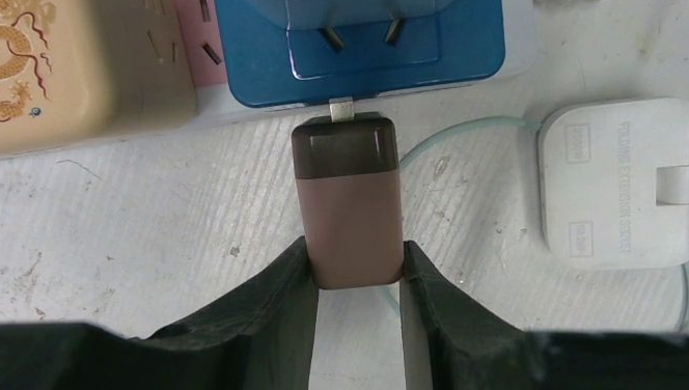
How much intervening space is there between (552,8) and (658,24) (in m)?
0.045

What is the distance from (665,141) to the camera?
0.501 ft

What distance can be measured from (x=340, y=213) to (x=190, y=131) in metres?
0.091

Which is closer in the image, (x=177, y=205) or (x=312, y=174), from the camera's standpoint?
(x=312, y=174)

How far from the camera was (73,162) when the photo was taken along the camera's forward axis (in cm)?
18.6

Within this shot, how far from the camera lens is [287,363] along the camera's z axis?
9.6 cm

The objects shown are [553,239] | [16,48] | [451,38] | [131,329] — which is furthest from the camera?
[131,329]

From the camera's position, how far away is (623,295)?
0.191 m

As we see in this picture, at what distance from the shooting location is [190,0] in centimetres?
14.6

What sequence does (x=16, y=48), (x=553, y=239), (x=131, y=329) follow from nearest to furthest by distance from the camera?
(x=16, y=48)
(x=553, y=239)
(x=131, y=329)

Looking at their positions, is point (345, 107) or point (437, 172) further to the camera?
point (437, 172)

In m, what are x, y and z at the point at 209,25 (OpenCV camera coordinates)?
(-0.043, -0.054, 0.147)

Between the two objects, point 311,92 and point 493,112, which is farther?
point 493,112

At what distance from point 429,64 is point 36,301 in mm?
187

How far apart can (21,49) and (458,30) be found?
0.097m

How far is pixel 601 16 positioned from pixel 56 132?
19.1cm

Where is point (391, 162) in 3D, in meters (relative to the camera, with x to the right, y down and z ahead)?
(0.013, -0.009, 0.122)

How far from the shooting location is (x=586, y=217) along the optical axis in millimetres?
166

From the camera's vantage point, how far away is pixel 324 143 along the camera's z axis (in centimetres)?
12.0

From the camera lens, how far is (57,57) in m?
0.093

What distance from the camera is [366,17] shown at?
0.348 ft

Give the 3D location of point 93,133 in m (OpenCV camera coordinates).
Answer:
(-0.054, -0.013, 0.100)

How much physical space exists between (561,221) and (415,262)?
8.6 centimetres
